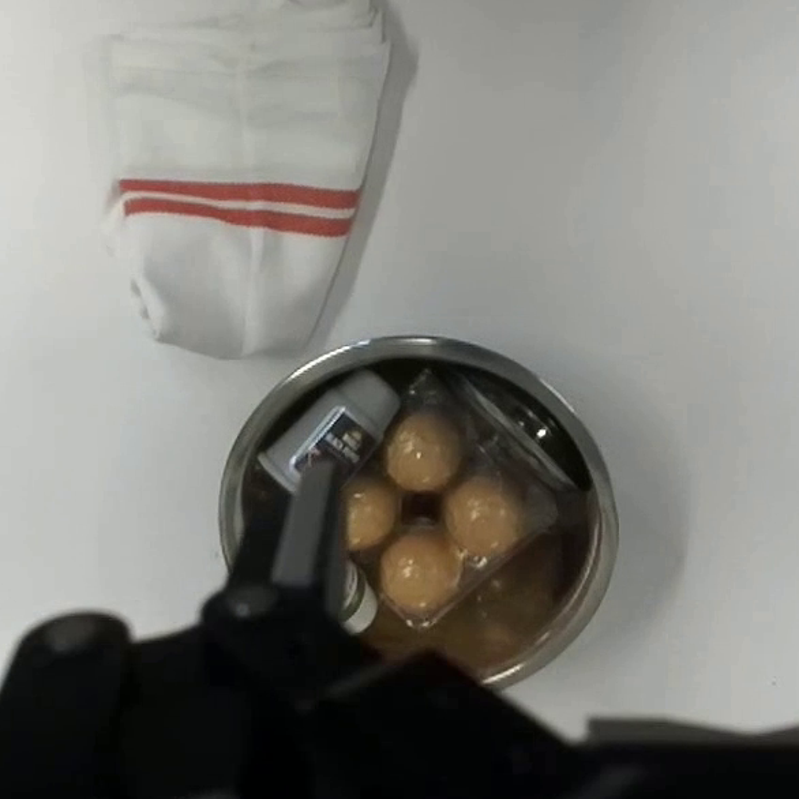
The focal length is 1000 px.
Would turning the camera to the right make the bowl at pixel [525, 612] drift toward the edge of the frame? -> no
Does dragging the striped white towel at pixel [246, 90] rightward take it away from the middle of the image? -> no
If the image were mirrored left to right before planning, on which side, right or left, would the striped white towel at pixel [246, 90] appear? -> right
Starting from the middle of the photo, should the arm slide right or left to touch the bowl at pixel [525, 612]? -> right
